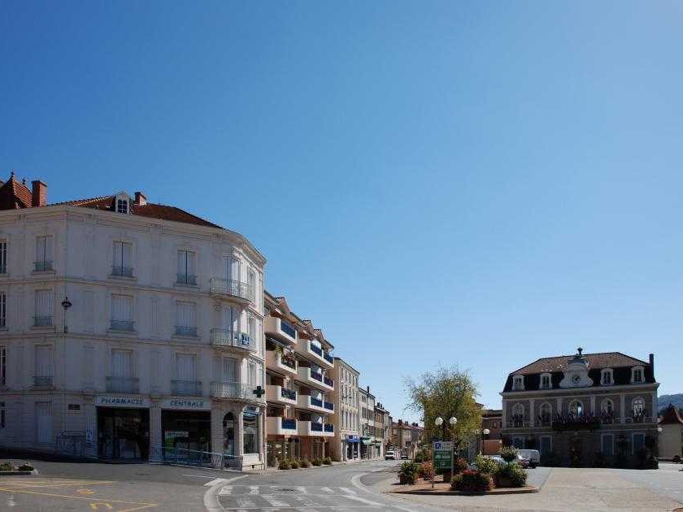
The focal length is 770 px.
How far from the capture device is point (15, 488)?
2355cm

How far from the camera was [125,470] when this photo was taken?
33396mm

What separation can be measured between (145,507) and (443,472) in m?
15.6

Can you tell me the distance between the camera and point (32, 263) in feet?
141

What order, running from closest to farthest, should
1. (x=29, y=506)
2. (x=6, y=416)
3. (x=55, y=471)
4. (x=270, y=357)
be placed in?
1. (x=29, y=506)
2. (x=55, y=471)
3. (x=6, y=416)
4. (x=270, y=357)

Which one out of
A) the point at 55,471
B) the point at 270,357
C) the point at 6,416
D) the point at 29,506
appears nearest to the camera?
the point at 29,506

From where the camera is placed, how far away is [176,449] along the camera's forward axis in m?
43.8

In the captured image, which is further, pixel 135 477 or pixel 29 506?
pixel 135 477

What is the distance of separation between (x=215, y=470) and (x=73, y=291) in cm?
1257

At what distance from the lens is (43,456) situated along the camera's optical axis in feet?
121

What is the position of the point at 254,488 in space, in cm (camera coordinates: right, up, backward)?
(-340, -910, -3018)

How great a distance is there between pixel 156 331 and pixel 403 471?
17.9m

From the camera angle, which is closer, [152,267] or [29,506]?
[29,506]

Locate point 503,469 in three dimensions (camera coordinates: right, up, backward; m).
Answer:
(6.43, -8.46, -30.54)

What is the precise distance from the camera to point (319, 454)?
3076 inches

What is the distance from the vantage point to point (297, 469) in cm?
5781

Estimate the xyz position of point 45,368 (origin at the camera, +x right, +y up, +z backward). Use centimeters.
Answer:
(-1611, -612, -4183)

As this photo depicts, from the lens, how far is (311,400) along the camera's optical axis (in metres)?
69.6

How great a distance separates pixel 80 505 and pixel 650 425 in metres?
69.6

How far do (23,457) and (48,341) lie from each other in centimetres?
837

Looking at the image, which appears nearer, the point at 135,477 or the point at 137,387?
the point at 135,477

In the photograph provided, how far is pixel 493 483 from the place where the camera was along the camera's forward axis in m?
29.9

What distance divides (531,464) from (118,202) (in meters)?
39.9
